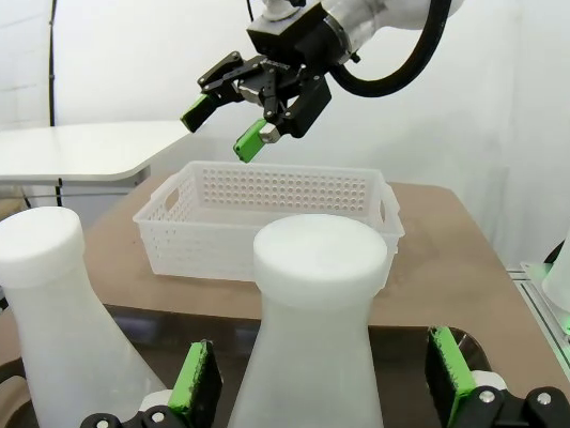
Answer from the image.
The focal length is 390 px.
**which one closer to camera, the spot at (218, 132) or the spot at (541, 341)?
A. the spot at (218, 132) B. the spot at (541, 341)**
B

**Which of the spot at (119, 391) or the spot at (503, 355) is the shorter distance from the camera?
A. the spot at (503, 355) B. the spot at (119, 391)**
B

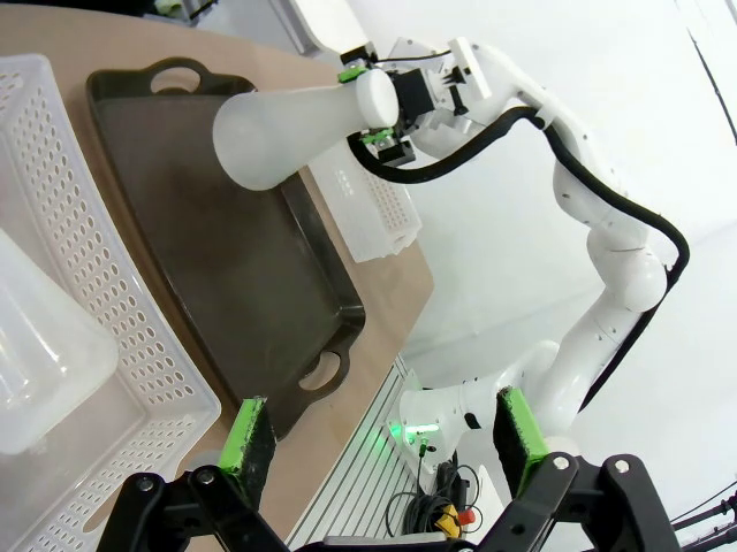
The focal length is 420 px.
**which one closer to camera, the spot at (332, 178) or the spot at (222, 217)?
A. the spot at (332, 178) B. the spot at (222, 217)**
B

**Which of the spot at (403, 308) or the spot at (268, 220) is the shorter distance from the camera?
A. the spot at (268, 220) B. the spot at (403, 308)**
A

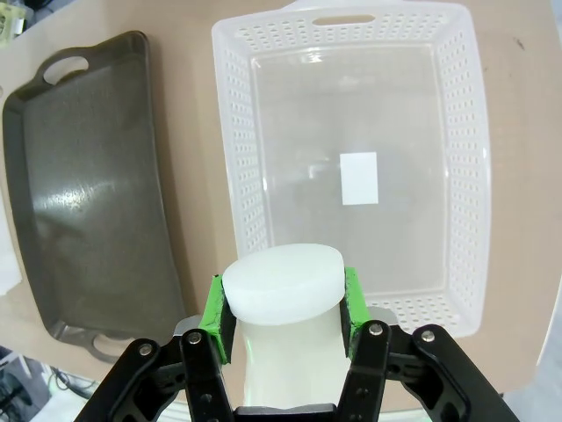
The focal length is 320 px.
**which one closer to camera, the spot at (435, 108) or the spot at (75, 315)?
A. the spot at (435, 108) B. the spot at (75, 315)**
A

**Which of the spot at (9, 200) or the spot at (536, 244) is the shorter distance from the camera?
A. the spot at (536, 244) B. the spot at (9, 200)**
A

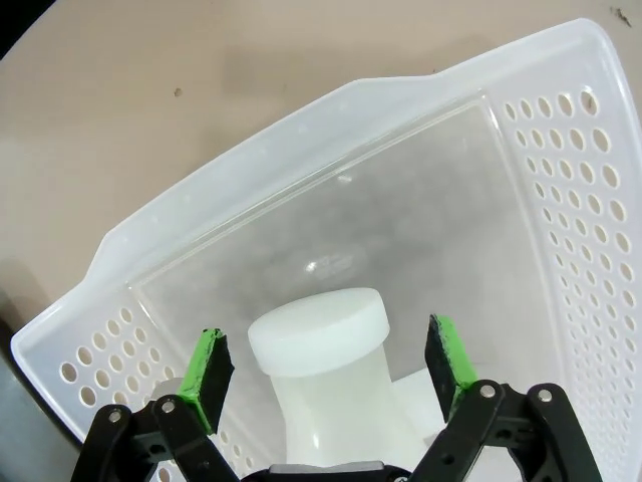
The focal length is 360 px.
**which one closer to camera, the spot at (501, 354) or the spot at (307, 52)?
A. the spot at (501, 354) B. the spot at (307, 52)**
B

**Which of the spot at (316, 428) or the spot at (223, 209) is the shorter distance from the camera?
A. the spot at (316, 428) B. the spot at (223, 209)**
B

